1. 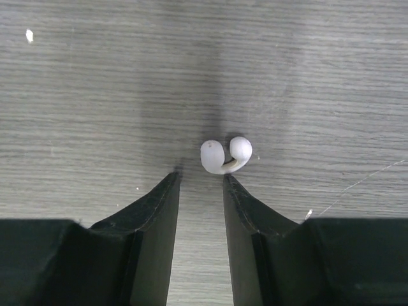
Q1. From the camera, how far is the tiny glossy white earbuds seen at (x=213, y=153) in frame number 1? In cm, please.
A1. 13.7 centimeters

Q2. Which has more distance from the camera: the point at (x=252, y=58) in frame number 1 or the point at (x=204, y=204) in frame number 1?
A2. The point at (x=204, y=204) in frame number 1

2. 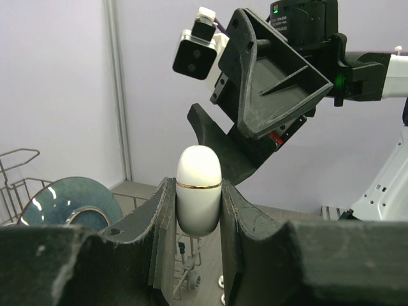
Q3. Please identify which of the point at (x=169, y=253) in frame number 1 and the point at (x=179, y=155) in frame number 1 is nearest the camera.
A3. The point at (x=169, y=253) in frame number 1

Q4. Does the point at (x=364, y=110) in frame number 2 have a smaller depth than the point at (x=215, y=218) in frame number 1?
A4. No

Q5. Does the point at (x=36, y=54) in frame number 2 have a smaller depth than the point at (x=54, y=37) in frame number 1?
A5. No

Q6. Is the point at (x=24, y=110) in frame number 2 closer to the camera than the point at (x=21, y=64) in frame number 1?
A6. No

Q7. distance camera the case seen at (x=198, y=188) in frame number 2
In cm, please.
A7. 11.5 centimeters

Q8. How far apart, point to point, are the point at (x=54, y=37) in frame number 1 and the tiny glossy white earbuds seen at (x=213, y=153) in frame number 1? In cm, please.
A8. 9.8 centimeters

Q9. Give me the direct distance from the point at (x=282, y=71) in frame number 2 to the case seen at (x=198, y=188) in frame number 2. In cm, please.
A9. 13.0 centimeters

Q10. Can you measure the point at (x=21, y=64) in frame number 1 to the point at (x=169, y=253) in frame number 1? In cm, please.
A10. 11.9 centimeters

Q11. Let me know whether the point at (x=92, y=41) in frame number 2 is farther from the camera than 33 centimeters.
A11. Yes

